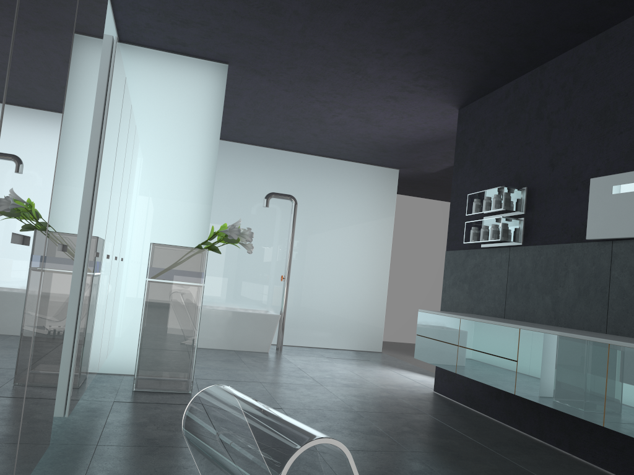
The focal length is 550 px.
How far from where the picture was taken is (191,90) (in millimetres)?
6502

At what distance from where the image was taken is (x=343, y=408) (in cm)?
566

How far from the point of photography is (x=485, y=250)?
251 inches

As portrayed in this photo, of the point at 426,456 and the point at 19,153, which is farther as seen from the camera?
the point at 426,456

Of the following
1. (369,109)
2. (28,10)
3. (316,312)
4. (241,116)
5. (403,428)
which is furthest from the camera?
(316,312)

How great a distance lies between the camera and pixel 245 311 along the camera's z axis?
30.6ft

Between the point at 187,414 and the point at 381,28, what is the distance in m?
4.59

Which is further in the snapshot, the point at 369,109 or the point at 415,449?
the point at 369,109

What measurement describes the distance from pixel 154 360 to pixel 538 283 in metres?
3.90

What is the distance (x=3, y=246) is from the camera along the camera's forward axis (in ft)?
4.88

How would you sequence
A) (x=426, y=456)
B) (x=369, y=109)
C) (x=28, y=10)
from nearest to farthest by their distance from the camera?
(x=28, y=10), (x=426, y=456), (x=369, y=109)

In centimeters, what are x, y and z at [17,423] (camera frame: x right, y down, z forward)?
(-103, 60, 189)

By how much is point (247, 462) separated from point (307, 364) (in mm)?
7137

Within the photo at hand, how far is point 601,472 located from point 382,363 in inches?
205

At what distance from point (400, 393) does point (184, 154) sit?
155 inches

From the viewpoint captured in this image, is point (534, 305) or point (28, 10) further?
point (534, 305)

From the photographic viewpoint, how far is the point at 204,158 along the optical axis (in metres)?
6.51

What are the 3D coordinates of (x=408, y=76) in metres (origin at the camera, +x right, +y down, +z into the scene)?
(1.08, -2.04, 6.46)

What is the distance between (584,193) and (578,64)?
1291 mm

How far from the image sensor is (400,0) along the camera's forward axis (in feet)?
15.8

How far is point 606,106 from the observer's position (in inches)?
190

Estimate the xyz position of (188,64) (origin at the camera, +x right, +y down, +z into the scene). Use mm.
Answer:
(-1522, -2199, 6503)

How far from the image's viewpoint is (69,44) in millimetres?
1984
